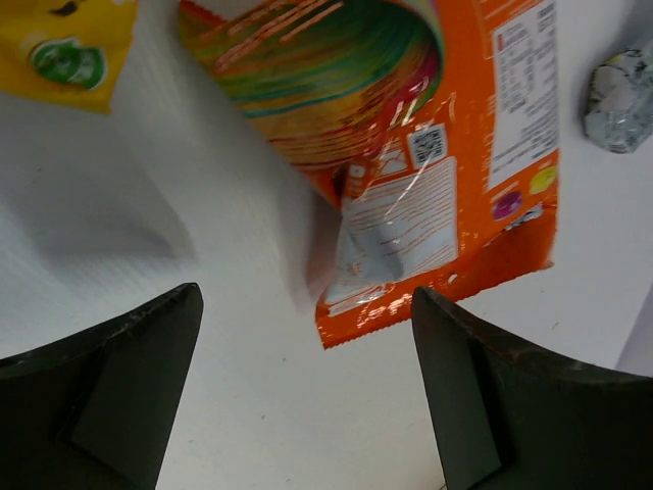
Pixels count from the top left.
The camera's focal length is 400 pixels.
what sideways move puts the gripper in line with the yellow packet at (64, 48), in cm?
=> Left by 5.3 centimeters
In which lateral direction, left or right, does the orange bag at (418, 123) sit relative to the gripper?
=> Right
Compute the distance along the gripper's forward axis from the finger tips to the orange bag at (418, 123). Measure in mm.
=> 27 millimeters
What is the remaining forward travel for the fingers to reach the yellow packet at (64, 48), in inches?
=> 0.4 inches
